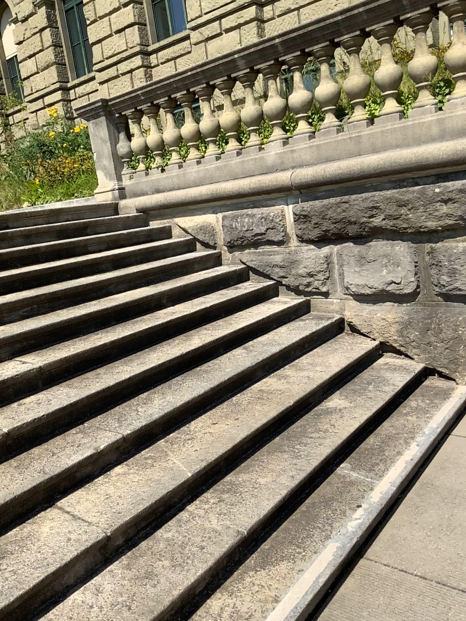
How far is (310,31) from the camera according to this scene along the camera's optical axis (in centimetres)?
405

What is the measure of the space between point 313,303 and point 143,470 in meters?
2.37

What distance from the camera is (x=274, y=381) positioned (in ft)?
11.0

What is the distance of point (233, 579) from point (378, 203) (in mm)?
2765

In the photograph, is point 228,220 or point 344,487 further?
point 228,220

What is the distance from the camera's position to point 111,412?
8.95ft

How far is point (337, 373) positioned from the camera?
3.56 metres

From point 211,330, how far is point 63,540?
6.38 ft

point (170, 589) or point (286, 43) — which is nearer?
point (170, 589)

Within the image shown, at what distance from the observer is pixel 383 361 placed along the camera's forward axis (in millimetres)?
3803

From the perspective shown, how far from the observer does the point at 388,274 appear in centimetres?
392

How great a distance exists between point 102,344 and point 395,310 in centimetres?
218

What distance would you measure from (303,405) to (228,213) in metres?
2.07

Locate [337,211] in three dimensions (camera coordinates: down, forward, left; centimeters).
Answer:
(-72, 402, -82)

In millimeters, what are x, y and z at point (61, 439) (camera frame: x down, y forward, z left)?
(649, 2475, 820)

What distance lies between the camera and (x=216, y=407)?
2994 mm

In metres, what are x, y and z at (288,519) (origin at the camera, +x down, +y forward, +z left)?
(0.99, 2.38, -0.26)

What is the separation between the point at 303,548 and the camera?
2.16 metres

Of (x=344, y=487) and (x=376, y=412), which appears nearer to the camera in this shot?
(x=344, y=487)

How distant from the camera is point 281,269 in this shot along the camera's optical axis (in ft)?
14.7

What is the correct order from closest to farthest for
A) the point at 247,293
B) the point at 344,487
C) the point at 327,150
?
1. the point at 344,487
2. the point at 327,150
3. the point at 247,293

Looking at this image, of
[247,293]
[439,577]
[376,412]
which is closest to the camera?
[439,577]

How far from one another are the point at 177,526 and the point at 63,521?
1.54 ft
